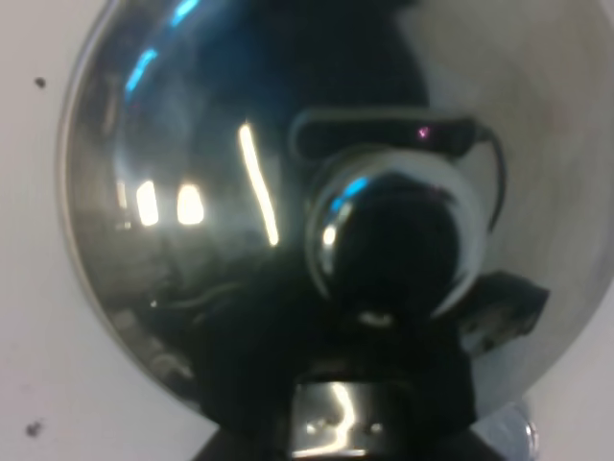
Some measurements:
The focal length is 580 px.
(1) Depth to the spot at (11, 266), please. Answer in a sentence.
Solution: The image puts the spot at (11, 266) at a depth of 194 millimetres.
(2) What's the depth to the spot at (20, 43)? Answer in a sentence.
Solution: The estimated depth of the spot at (20, 43) from the camera is 180 millimetres.
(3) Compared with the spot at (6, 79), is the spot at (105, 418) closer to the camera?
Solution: no
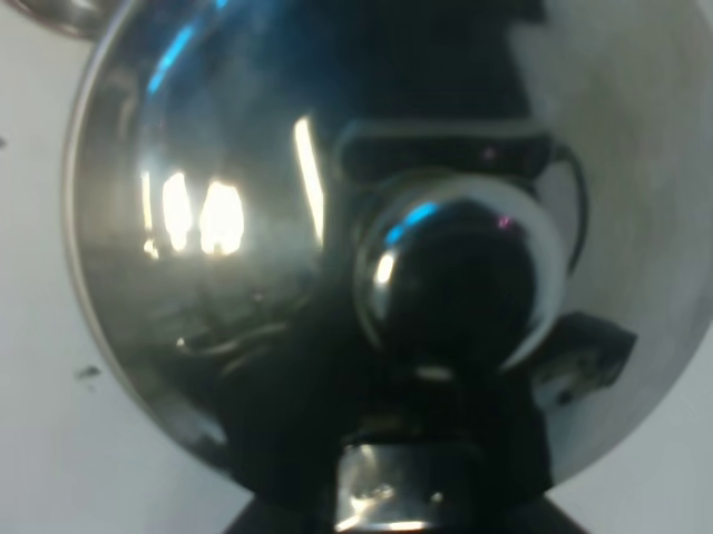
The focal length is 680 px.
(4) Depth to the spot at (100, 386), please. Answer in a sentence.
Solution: The image puts the spot at (100, 386) at a depth of 252 millimetres.
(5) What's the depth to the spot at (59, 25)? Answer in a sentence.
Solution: The estimated depth of the spot at (59, 25) from the camera is 219 millimetres.
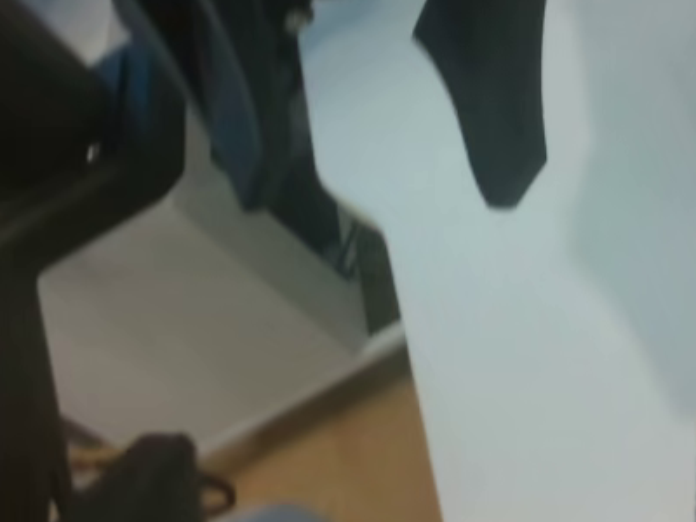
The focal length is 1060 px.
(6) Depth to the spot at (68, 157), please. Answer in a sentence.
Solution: The image puts the spot at (68, 157) at a depth of 471 millimetres.
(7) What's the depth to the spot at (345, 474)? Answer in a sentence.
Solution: The estimated depth of the spot at (345, 474) from the camera is 1447 millimetres.
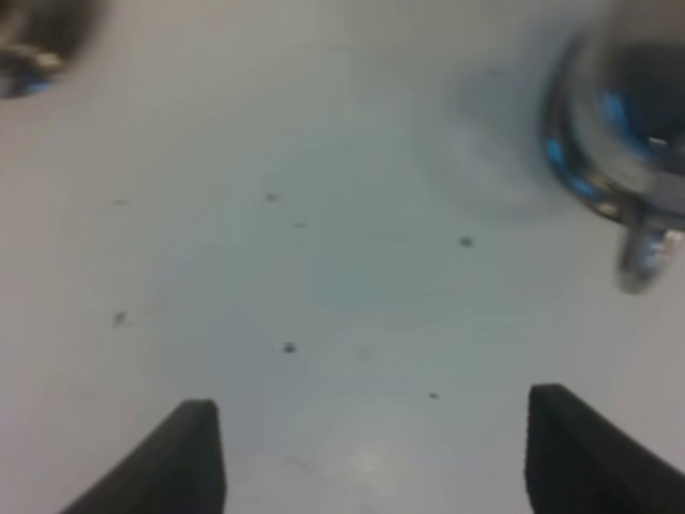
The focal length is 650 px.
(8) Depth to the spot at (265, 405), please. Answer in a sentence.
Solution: The image puts the spot at (265, 405) at a depth of 321 millimetres.
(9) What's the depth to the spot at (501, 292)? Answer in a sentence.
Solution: The estimated depth of the spot at (501, 292) from the camera is 291 millimetres.
